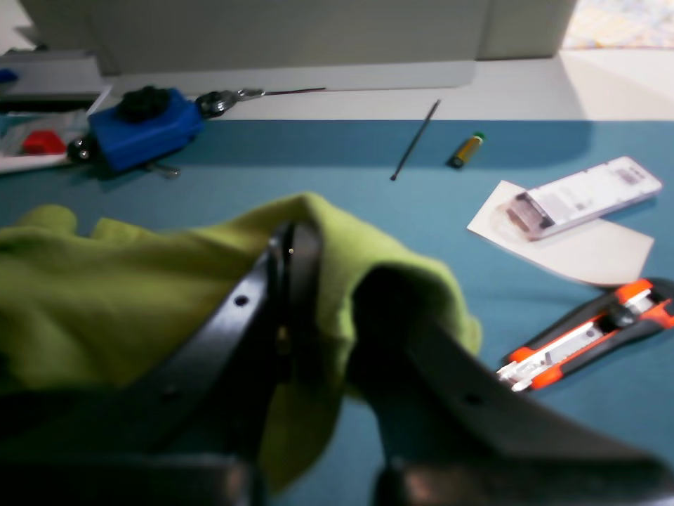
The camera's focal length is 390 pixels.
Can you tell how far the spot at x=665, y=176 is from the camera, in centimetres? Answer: 40.6 cm.
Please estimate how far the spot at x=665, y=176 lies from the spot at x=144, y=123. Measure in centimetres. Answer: 58.9 cm.
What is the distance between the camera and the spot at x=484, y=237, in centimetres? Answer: 37.4 cm.
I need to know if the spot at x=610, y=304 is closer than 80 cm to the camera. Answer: Yes.
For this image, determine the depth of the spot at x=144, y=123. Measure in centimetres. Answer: 47.4 cm.
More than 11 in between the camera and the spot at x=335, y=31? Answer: Yes.
